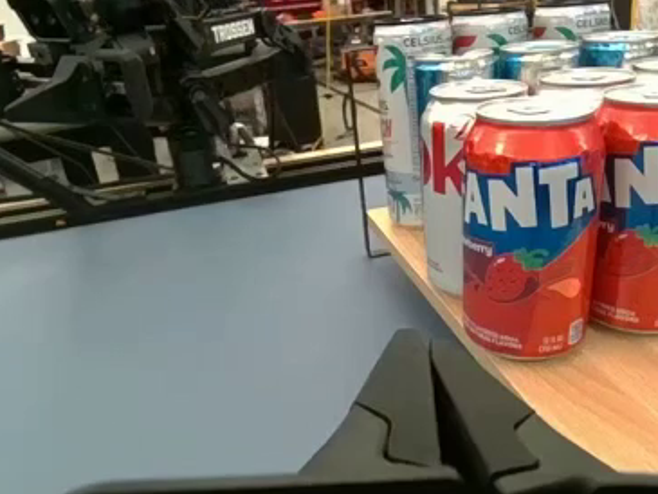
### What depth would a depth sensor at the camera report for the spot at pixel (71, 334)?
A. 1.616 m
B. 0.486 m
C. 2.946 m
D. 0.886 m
B

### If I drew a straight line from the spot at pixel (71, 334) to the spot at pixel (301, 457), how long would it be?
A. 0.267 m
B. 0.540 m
A

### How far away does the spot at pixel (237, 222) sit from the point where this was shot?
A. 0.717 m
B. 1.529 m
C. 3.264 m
A

